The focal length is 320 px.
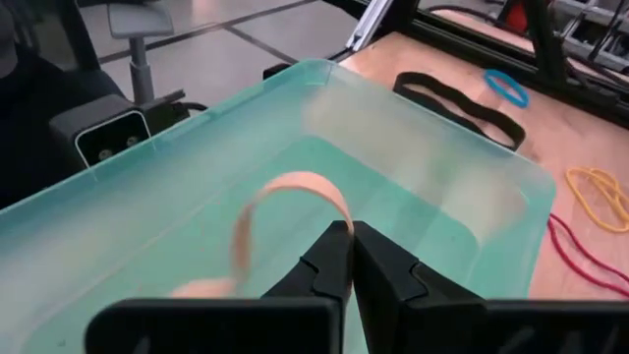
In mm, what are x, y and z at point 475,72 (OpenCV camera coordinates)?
(212, -142, 423)

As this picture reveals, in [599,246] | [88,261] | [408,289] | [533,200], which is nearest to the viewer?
[408,289]

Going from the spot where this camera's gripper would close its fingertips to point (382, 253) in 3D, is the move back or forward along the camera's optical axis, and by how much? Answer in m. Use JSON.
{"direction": "back", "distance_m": 0.030}

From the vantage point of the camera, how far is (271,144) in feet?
0.848

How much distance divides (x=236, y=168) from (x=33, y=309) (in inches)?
5.28

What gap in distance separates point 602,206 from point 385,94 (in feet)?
0.735

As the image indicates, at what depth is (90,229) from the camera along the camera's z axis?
159 mm

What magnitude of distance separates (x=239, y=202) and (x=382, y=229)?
0.103 m

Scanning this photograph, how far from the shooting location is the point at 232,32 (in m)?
2.143

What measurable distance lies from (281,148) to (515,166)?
168 millimetres

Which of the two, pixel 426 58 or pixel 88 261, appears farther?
pixel 426 58

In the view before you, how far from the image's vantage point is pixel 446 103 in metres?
0.351

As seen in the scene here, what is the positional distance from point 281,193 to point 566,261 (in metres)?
0.213

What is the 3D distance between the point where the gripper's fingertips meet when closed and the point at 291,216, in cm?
11.6

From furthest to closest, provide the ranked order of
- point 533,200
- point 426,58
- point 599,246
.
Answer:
point 426,58
point 599,246
point 533,200

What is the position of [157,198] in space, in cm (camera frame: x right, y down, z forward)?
(-9.4, 1.1, 18.8)

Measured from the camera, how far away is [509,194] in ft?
0.685

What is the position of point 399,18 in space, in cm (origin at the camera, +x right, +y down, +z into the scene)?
(12.2, -23.4, 46.2)

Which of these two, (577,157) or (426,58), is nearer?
(577,157)

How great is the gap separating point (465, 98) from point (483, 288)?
21.8 centimetres

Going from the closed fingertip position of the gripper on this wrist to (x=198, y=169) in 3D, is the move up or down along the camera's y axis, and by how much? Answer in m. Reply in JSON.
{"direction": "up", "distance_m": 0.025}

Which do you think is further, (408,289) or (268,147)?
(268,147)

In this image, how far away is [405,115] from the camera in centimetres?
22.9

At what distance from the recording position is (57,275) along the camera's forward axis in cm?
15.9

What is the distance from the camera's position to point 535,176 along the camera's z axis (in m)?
0.193

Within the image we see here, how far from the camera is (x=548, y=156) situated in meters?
0.317

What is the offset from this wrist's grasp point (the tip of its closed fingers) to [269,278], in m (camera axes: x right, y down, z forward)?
(-0.038, 0.040, 0.079)
